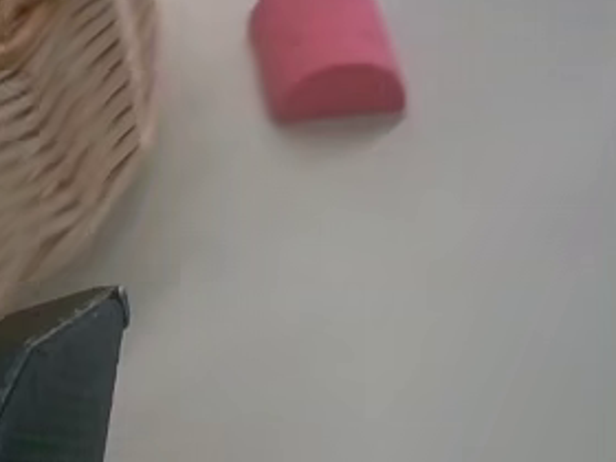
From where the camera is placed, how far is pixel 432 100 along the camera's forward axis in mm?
313

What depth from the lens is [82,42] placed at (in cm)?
20.3

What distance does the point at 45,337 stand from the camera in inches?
3.07

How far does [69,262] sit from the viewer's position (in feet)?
0.871

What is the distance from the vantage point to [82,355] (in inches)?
3.38

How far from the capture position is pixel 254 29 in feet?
1.018

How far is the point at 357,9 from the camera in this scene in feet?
0.984

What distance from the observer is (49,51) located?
192mm

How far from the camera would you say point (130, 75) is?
0.769 ft
